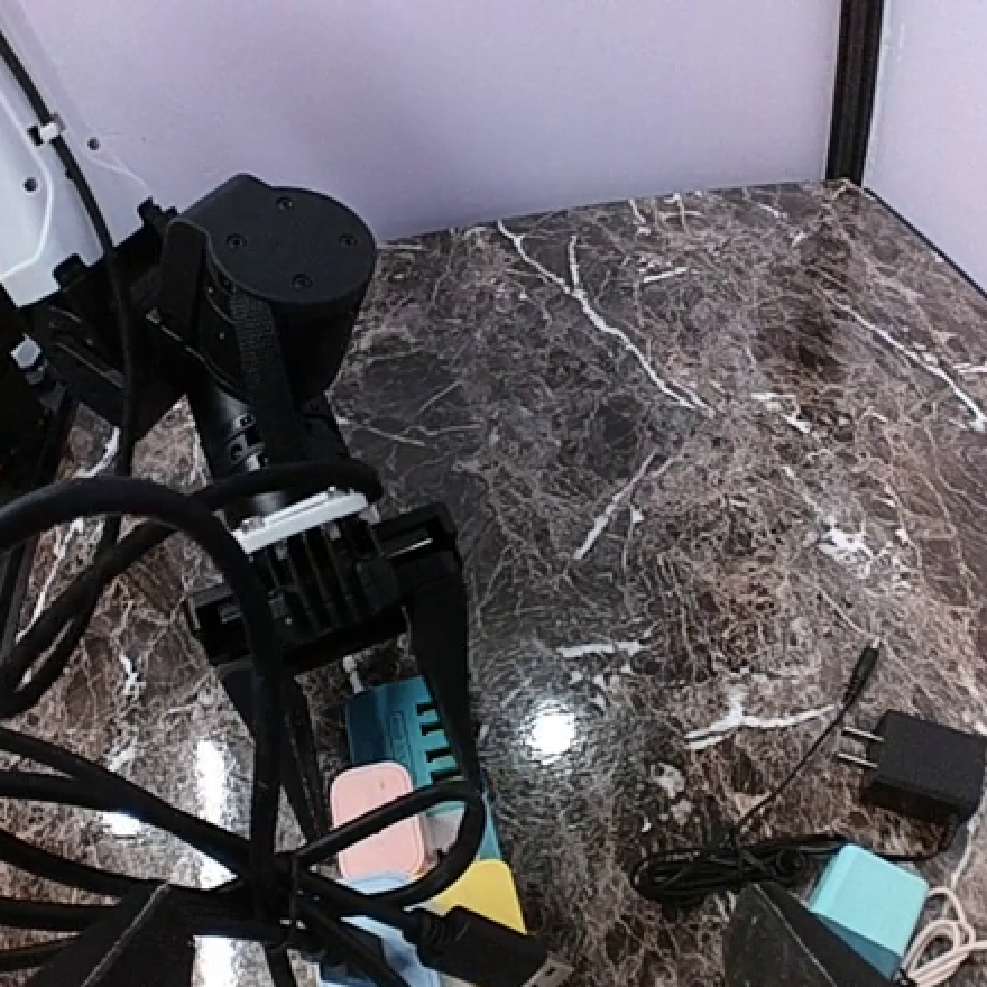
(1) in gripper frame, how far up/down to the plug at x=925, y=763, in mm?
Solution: 105 mm down.
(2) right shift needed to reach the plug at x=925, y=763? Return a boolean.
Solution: True
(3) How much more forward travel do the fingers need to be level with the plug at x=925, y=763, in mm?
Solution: 134 mm forward.
